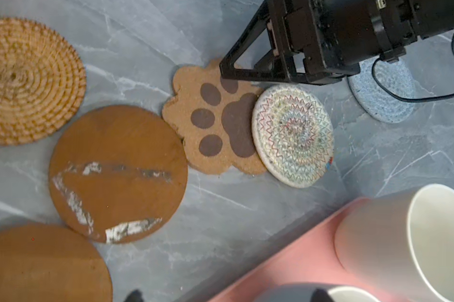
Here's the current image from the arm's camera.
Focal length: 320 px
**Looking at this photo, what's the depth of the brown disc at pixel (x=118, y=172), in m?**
Relative to the camera, the brown disc at pixel (x=118, y=172) sits at a depth of 0.26 m.

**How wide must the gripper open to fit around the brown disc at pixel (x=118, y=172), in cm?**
The brown disc at pixel (x=118, y=172) measures 11 cm across.

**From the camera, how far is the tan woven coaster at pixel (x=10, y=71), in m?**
Along the camera's viewing axis, the tan woven coaster at pixel (x=10, y=71) is 0.27 m out.

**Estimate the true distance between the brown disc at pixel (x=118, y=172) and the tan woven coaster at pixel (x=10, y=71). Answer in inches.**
The 3D distance between the brown disc at pixel (x=118, y=172) and the tan woven coaster at pixel (x=10, y=71) comes to 5 in.

